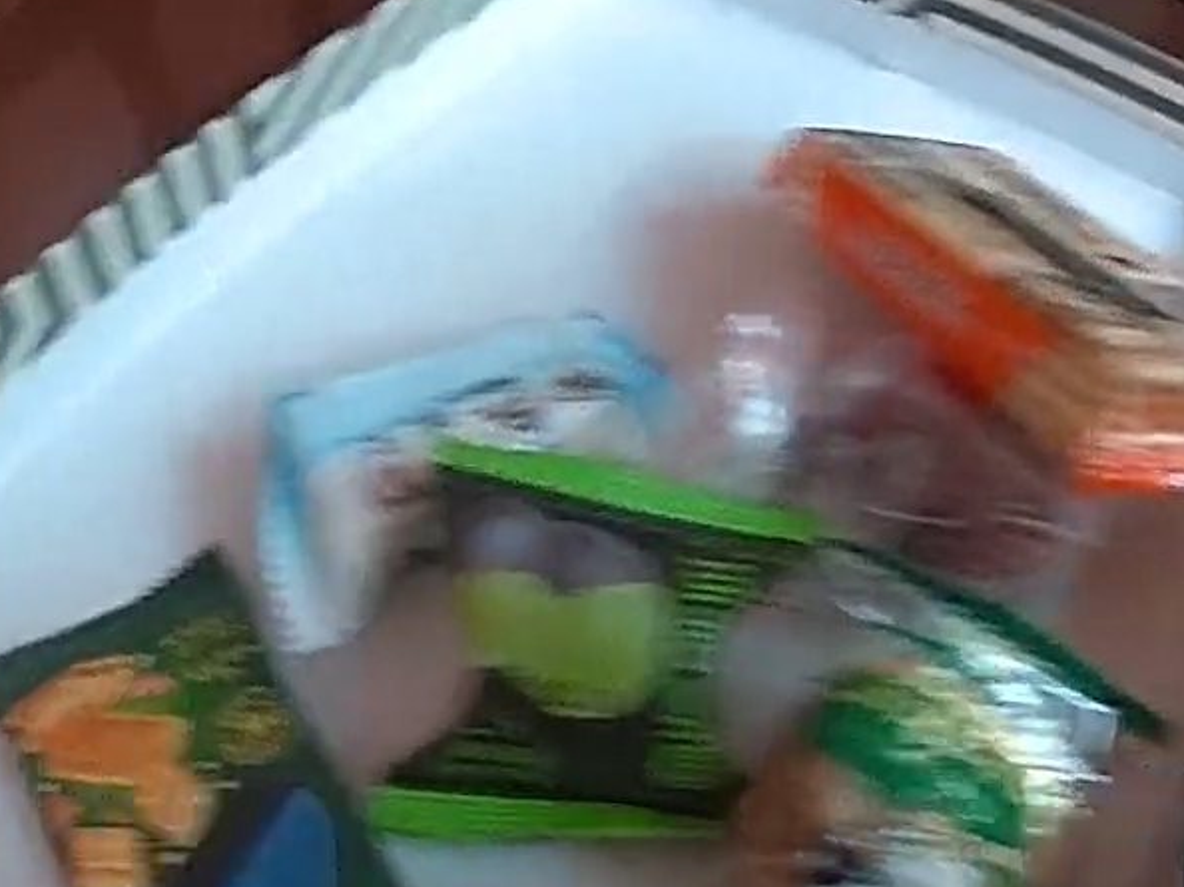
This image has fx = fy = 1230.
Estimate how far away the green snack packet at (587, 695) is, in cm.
18.4
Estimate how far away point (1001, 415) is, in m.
0.19
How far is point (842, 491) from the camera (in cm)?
19.2
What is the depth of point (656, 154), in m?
0.28
